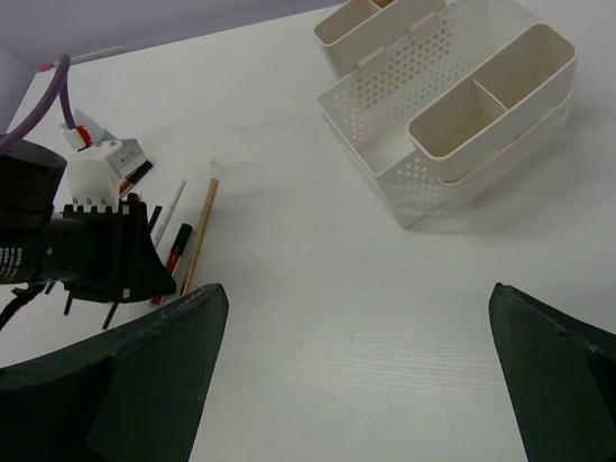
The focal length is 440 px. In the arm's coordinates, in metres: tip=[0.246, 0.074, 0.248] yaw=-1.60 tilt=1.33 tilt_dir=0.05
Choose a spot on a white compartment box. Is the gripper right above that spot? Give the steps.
White compartment box: at (449, 121)
Spot straight below the gripper: (455, 385)
Gap right in the image ~ 0.028 m
Gap up in the image ~ 0.179 m
Image right, in the arm's axes = (cos(yaw), sin(yaw)) = (cos(-1.60), sin(-1.60)) = (-0.029, -1.000)
Image up, in the arm's axes = (-sin(yaw), cos(yaw)) = (1.000, -0.029)
Move = gap right * image right + gap up * image up = 0.028 * (-0.029, -1.000) + 0.179 * (1.000, -0.029) = (0.178, -0.033) m
Goal = tip + move = (0.246, 0.074) + (0.178, -0.033) = (0.424, 0.041) m
Length of the move = sqrt(0.178**2 + (-0.033)**2) = 0.181 m
Lined up (within 0.02 m)? 0.181 >= 0.02, so no
